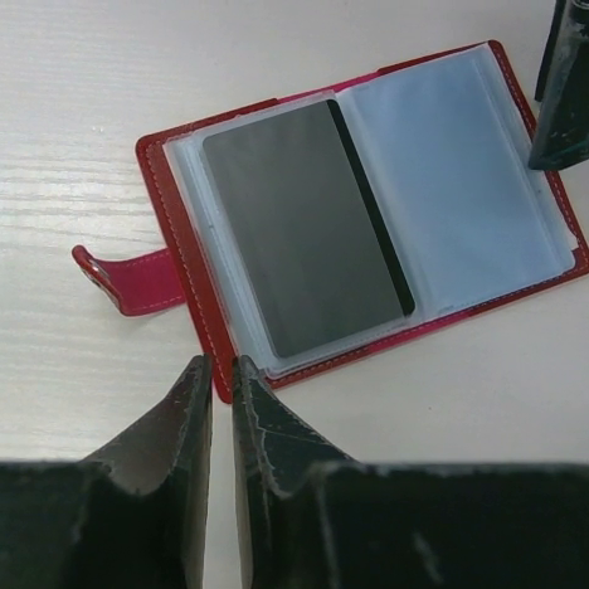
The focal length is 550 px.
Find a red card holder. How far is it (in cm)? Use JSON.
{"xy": [160, 280], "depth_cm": 20.1}
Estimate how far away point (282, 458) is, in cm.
7.9
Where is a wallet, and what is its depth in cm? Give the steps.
Position in the image: (364, 220)
Edges: (275, 99), (368, 355)
Span in pixels = √((368 − 275)² + (355 − 99)²) = 272 px
Actual span ≈ 10.6 cm
Distance = focal length × actual span ÷ span in pixels = 550 × 10.6 ÷ 272 = 21.4 cm
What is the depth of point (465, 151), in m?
0.219
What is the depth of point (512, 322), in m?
0.212
